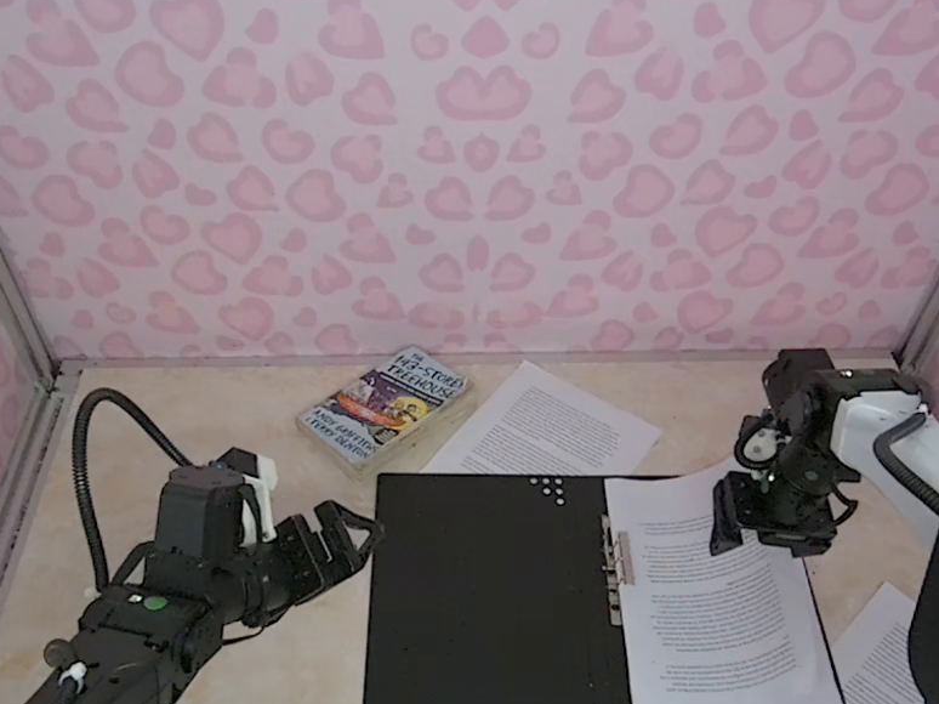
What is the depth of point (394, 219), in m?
1.10
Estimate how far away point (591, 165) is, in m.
1.05
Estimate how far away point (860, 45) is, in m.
0.95
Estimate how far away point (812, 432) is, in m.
0.77
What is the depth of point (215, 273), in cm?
115.9
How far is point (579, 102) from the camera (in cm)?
99.5
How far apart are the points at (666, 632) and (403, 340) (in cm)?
52.5
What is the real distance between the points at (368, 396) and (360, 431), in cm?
6.0
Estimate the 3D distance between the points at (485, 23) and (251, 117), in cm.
27.3
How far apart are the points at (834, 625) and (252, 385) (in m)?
0.76
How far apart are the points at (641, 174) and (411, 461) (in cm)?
43.7
